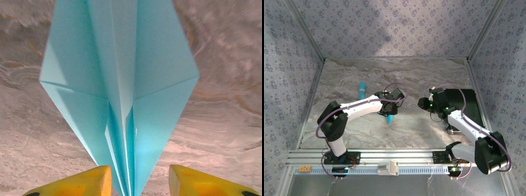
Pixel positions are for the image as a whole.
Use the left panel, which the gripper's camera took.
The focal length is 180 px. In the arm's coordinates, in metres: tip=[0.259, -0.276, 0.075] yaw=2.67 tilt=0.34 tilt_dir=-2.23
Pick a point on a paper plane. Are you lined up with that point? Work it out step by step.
Paper plane: pixel (121, 81)
Spot straight below the gripper: (136, 150)
Error right in the image ≈ -0.010 m
Error up in the image ≈ 0.050 m
Image right, in the arm's axes = (cos(yaw), sin(yaw)) = (cos(2.67), sin(2.67)) = (-0.891, 0.454)
Image up, in the arm's axes = (-sin(yaw), cos(yaw)) = (-0.454, -0.891)
Move = error right × image right + error up × image up = -0.010 × (-0.891, 0.454) + 0.050 × (-0.454, -0.891) = (-0.014, -0.049) m
Goal = tip + move = (0.259, -0.276) + (-0.014, -0.049) = (0.245, -0.325) m
Distance to move = √((-0.014)² + (-0.049)²) = 0.051 m
Lined up (within 0.02 m)? 0.051 ≥ 0.02, so no
